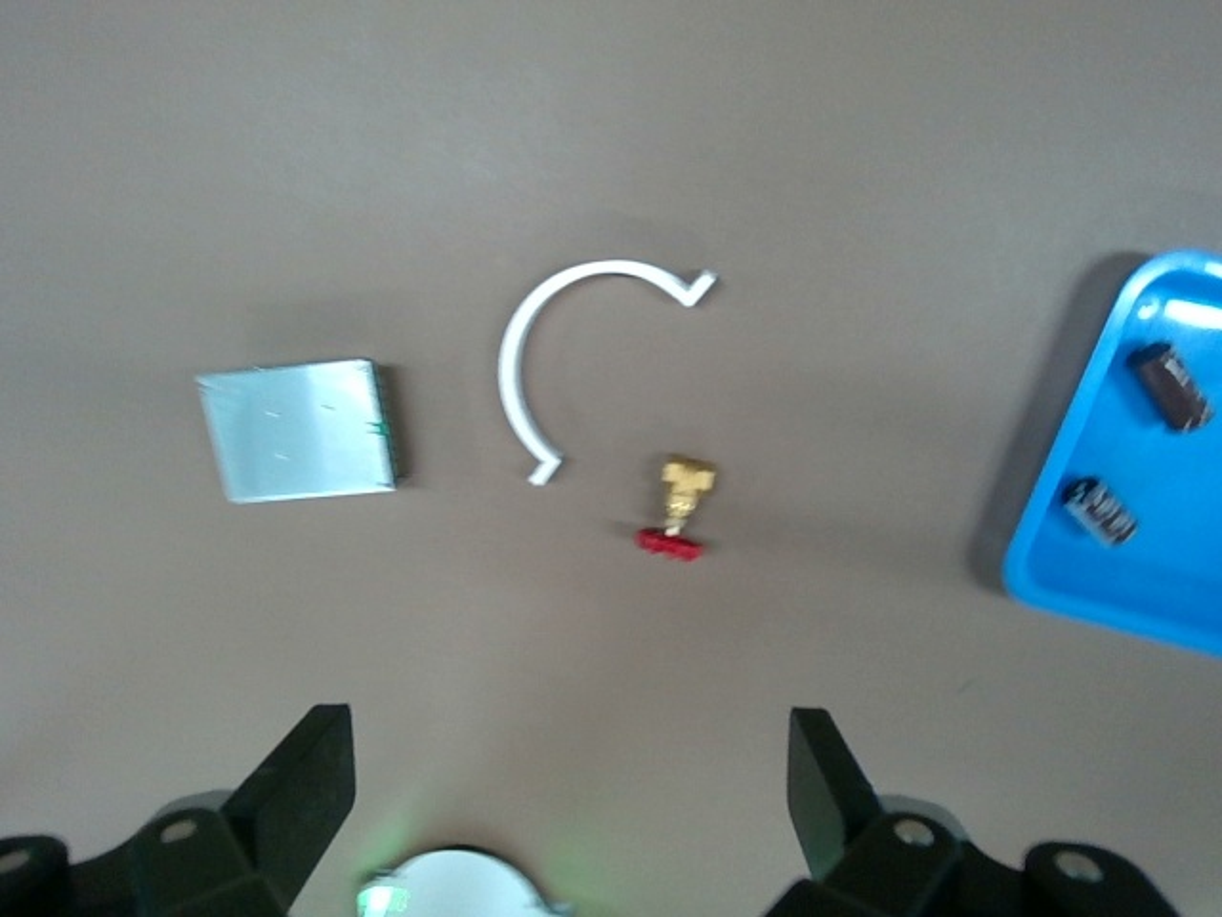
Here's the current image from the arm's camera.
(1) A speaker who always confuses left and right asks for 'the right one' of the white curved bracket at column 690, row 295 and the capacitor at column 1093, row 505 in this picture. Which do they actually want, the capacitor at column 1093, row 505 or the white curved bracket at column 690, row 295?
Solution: the white curved bracket
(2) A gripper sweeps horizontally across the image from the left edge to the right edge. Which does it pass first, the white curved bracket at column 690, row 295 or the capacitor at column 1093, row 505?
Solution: the white curved bracket
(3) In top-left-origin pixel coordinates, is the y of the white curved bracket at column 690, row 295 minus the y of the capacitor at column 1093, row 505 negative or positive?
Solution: negative
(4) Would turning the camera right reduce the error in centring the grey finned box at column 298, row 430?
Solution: no
